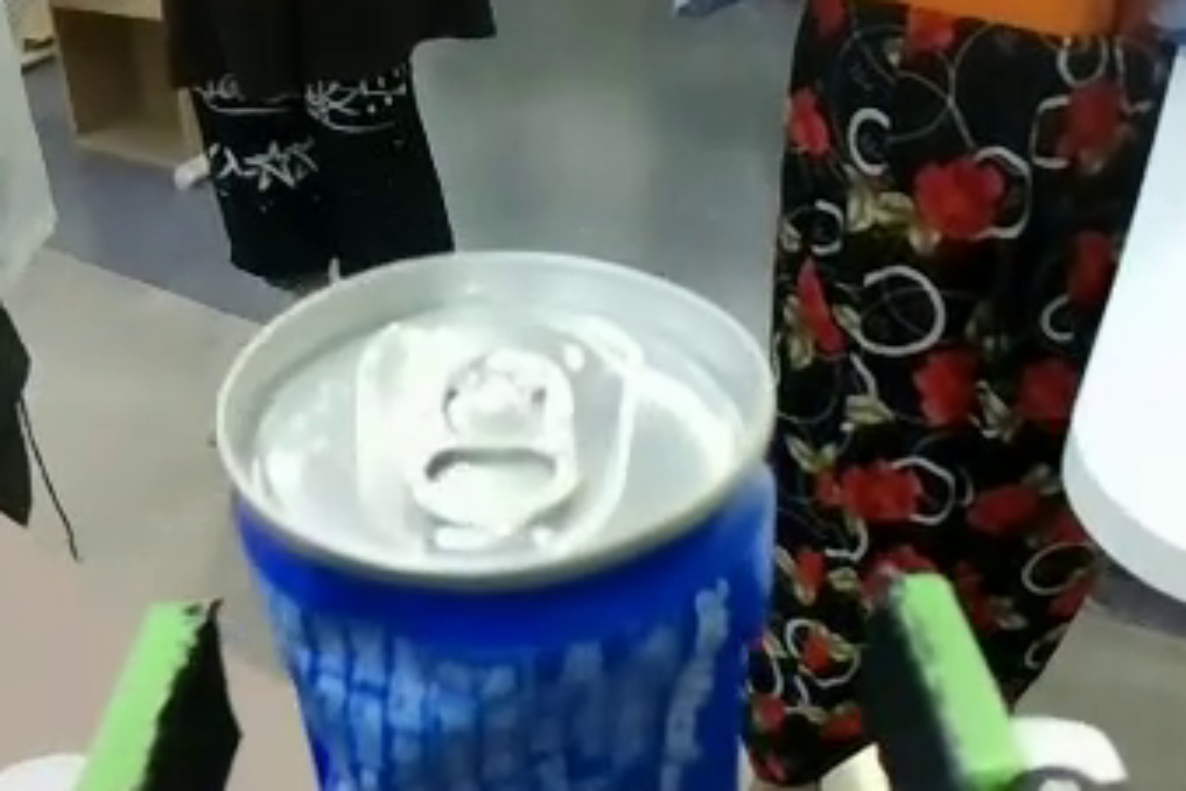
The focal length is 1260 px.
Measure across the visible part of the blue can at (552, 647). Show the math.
Actual size ≈ 4.4 cm
Opposite edges: (278, 647), (750, 647)
Apparent size = 750 - 278 = 472 px
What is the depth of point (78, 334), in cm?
203.6
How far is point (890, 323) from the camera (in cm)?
68.1
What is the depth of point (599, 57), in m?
3.051
